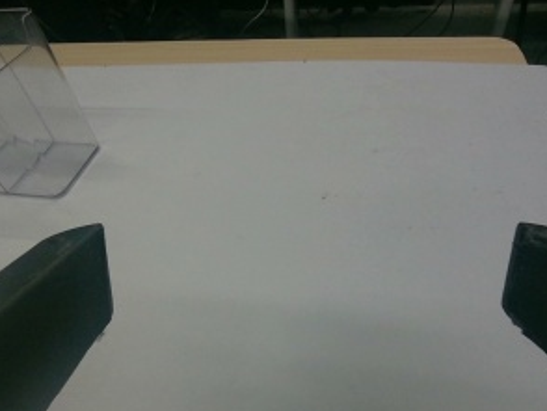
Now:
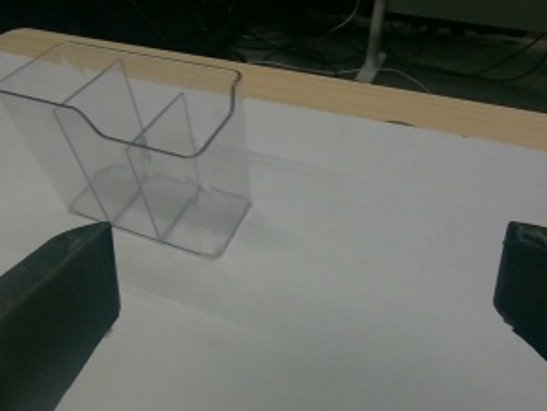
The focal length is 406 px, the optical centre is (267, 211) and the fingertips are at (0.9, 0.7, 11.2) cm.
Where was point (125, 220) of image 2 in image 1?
out of view
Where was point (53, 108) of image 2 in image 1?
out of view
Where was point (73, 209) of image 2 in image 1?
out of view
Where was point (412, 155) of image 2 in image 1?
[254, 85]
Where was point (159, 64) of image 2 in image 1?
out of view
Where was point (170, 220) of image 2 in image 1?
[17, 176]
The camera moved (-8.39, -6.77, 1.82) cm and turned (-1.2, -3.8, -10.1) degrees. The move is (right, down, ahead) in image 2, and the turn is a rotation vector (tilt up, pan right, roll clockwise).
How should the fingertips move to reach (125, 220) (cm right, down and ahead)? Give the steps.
In image 1: out of view, so can't triangulate
Depth by eye ≈ 26.9 cm
Right of the camera = (x - centre x) × depth / focal length = (125 - 267) × 26.9 / 406 = -9.4 cm
Down from the camera = (y - centre y) × depth / focal length = (220 - 211) × 26.9 / 406 = 0.6 cm
From the fingertips = (right, down, depth) - fingertips = (-9.4, 0.6, 26.9) - (0.9, 0.7, 11.2) = (-10.3, -0.1, 15.7) cm
Between the fingers? no
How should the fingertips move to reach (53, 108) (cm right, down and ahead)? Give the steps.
In image 1: out of view, so can't triangulate
Depth by eye ≈ 21.4 cm
Right of the camera = (x - centre x) × depth / focal length = (53 - 267) × 21.4 / 406 = -11.3 cm
Down from the camera = (y - centre y) × depth / focal length = (108 - 211) × 21.4 / 406 = -5.4 cm
From the fingertips = (right, down, depth) - fingertips = (-11.3, -5.4, 21.4) - (0.9, 0.7, 11.2) = (-12.2, -6.1, 10.2) cm
Between the fingers? no
